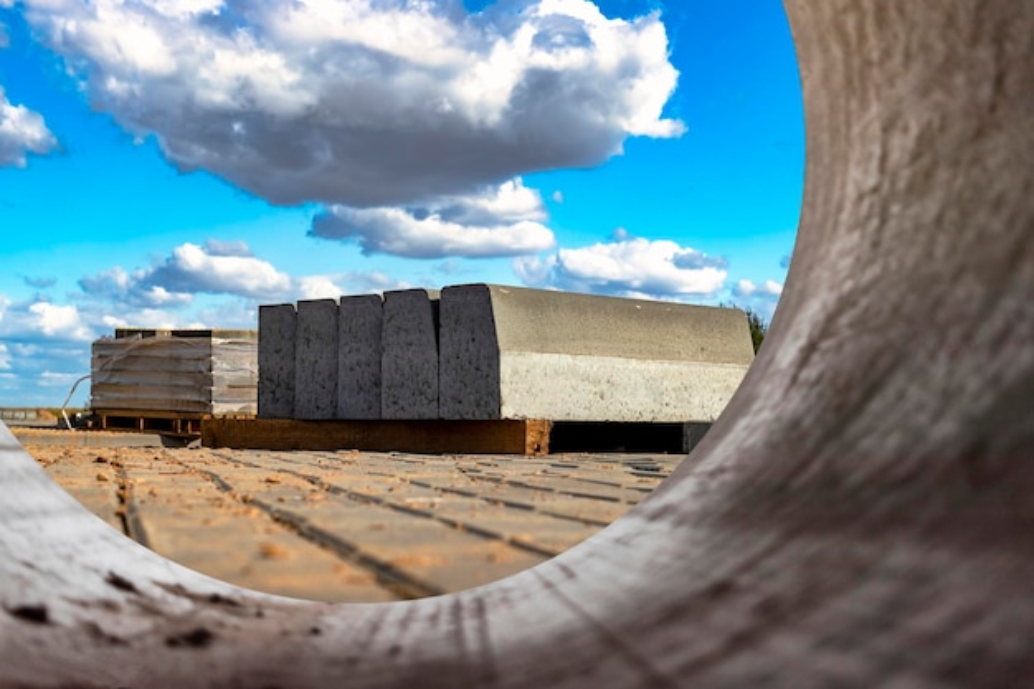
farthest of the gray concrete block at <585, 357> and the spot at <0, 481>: The gray concrete block at <585, 357>.
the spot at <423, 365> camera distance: 3.22 m.
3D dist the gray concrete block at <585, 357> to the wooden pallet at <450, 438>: 0.37 m.
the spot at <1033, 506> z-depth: 1.33 m.
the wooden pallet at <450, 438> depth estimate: 3.20 m.
